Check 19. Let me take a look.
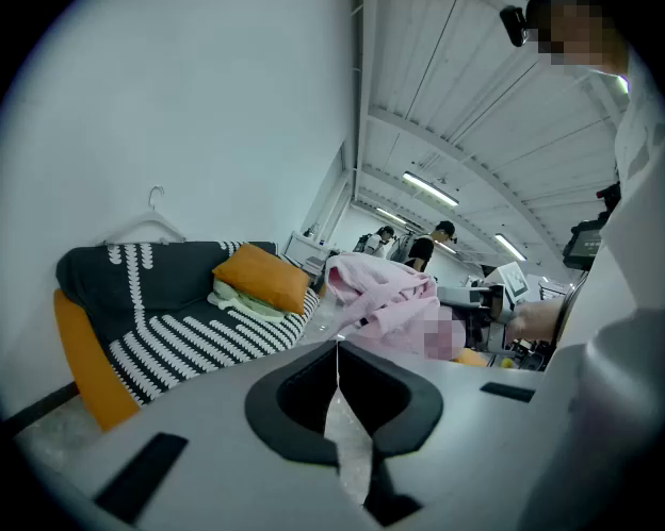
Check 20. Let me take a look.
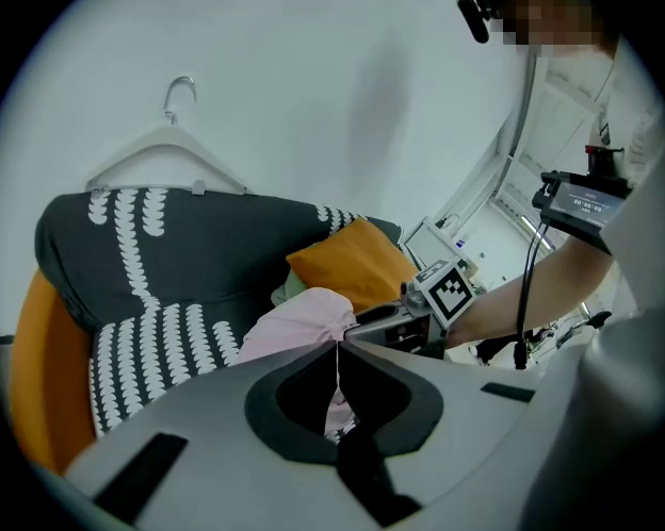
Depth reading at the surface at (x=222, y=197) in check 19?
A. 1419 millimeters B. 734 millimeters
B
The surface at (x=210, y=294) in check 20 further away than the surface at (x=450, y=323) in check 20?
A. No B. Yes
B
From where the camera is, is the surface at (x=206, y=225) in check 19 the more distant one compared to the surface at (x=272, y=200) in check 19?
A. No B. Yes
A
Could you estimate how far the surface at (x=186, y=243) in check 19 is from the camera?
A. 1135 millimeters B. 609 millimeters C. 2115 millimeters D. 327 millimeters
B
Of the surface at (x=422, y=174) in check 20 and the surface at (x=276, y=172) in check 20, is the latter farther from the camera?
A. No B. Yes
A
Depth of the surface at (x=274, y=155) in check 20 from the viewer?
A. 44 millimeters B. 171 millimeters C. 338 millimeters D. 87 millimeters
C
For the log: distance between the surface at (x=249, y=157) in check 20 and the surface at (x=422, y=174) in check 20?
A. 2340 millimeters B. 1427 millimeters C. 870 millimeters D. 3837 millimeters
C
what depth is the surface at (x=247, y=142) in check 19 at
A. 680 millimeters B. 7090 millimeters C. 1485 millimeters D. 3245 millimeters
A
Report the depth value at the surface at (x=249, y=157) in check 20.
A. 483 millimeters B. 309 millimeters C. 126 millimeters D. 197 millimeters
B
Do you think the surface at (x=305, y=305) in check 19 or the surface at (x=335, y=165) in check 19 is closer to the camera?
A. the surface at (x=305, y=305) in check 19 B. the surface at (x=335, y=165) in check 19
A
